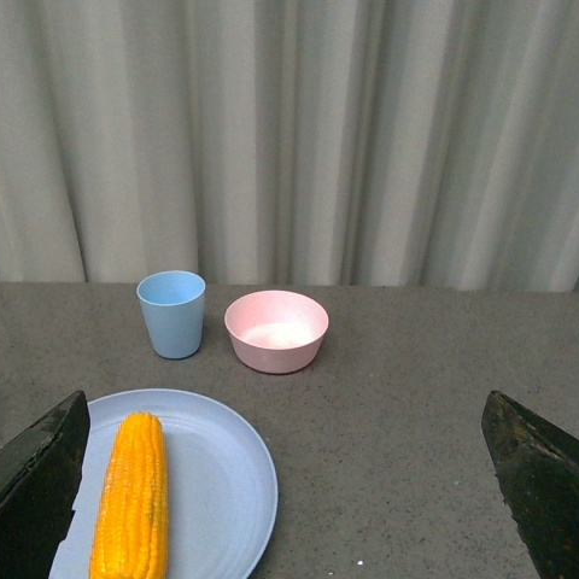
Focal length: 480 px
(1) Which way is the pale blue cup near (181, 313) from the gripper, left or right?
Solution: left
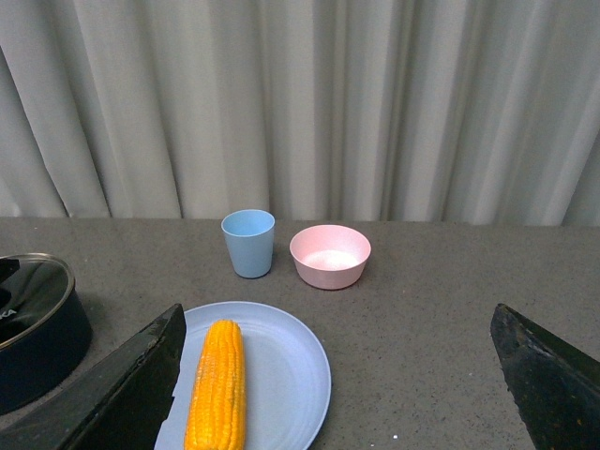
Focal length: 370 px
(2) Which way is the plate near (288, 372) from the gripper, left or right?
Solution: left
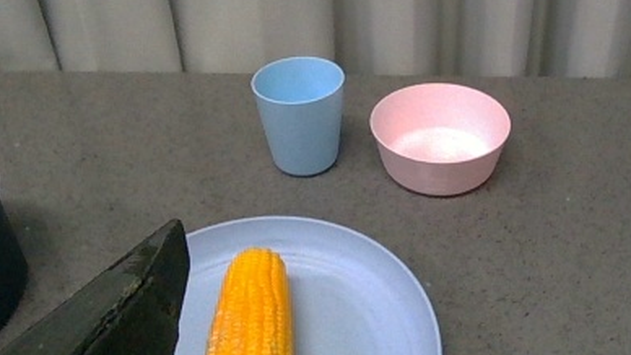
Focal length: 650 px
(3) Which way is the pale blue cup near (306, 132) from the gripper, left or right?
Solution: left
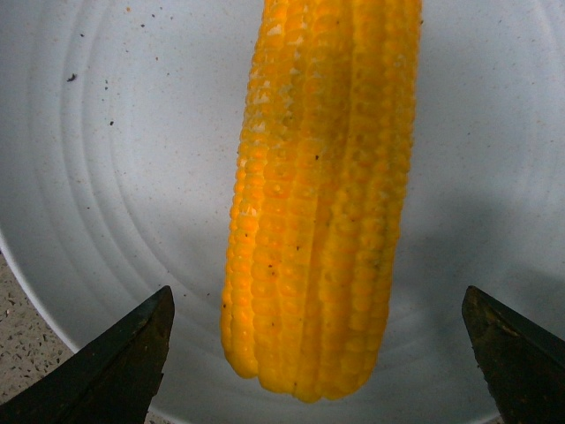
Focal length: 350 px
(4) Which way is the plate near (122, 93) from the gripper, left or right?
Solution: left
